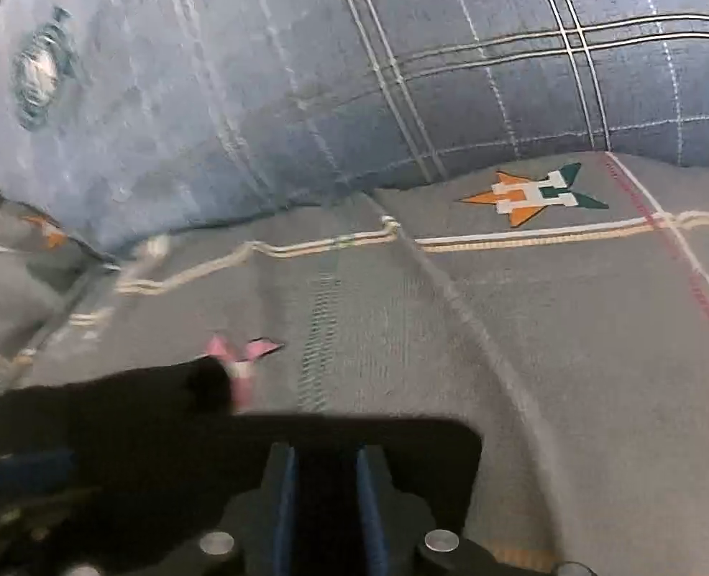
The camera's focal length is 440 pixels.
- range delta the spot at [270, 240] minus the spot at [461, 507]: 23.4 cm
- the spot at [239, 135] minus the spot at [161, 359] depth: 11.3 cm
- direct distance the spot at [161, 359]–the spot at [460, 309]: 19.8 cm
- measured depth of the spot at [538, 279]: 22.4 cm
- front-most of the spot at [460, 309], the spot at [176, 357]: The spot at [460, 309]
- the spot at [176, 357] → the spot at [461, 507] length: 21.3 cm
